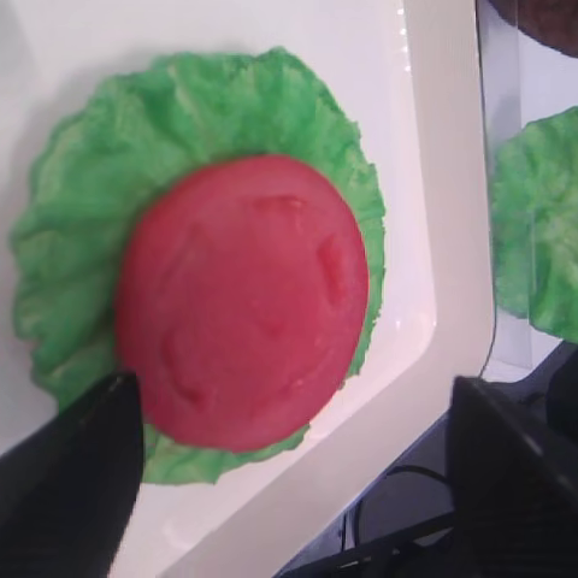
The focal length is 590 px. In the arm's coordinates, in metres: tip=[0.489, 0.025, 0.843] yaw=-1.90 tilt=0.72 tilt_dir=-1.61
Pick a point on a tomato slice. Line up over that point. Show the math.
Tomato slice: at (242, 300)
Where the gripper would land: (221, 362)
Error right in the picture ≈ 0.007 m
Error up in the picture ≈ 0.015 m
Picture right, in the arm's axes = (cos(yaw), sin(yaw)) = (cos(-1.90), sin(-1.90)) = (-0.323, -0.946)
Picture up, in the arm's axes = (-sin(yaw), cos(yaw)) = (0.946, -0.323)
Move = error right × picture right + error up × picture up = 0.007 × (-0.323, -0.946) + 0.015 × (0.946, -0.323) = (0.012, -0.011) m
New position = tip + move = (0.489, 0.025) + (0.012, -0.011) = (0.501, 0.014) m
Length of the move = √(0.012² + (-0.011)²) = 0.016 m
Already lined up (within 0.02 m)? 0.016 < 0.02, so yes
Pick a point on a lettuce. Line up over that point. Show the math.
Lettuce: at (84, 228)
Where the gripper would land: (221, 362)
Error right in the picture ≈ -0.025 m
Error up in the picture ≈ 0.034 m
Picture right, in the arm's axes = (cos(yaw), sin(yaw)) = (cos(-1.90), sin(-1.90)) = (-0.323, -0.946)
Picture up, in the arm's axes = (-sin(yaw), cos(yaw)) = (0.946, -0.323)
Move = error right × picture right + error up × picture up = -0.025 × (-0.323, -0.946) + 0.034 × (0.946, -0.323) = (0.040, 0.013) m
New position = tip + move = (0.489, 0.025) + (0.040, 0.013) = (0.529, 0.038) m
Length of the move = √(0.040² + 0.013²) = 0.042 m
Already lined up (within 0.02 m)? 0.042 ≥ 0.02, so no
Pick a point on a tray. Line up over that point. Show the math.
Tray: at (441, 241)
Where the gripper would land: (221, 362)
Error right in the picture ≈ 0.147 m
Error up in the picture ≈ 0.010 m
Picture right, in the arm's axes = (cos(yaw), sin(yaw)) = (cos(-1.90), sin(-1.90)) = (-0.323, -0.946)
Picture up, in the arm's axes = (-sin(yaw), cos(yaw)) = (0.946, -0.323)
Move = error right × picture right + error up × picture up = 0.147 × (-0.323, -0.946) + 0.010 × (0.946, -0.323) = (-0.038, -0.142) m
New position = tip + move = (0.489, 0.025) + (-0.038, -0.142) = (0.451, -0.117) m
Length of the move = √((-0.038)² + (-0.142)²) = 0.147 m
Already lined up (within 0.02 m)? 0.147 ≥ 0.02, so no
